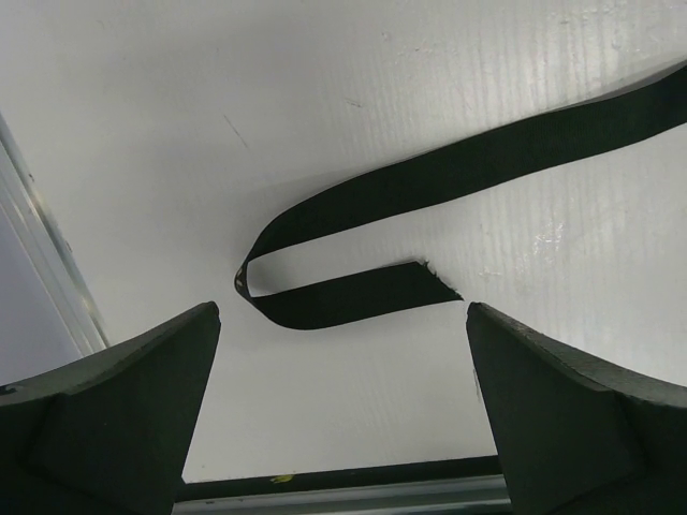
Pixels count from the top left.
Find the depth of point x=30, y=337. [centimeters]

28.2 centimeters.

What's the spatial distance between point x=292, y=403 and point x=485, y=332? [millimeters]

161 millimeters.

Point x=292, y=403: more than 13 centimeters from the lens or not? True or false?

True.

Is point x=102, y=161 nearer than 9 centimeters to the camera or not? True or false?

False.

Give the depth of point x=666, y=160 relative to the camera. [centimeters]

18.2 centimeters.

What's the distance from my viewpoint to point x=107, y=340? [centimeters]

25.8 centimeters.

